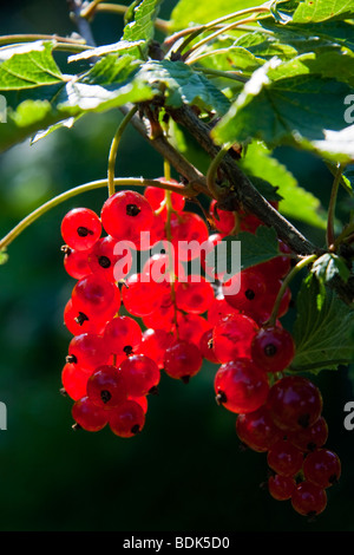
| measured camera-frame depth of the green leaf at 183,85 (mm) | 190 |
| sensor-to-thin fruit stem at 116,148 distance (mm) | 214 |
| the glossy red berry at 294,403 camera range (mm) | 191 |
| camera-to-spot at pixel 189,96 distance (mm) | 187 |
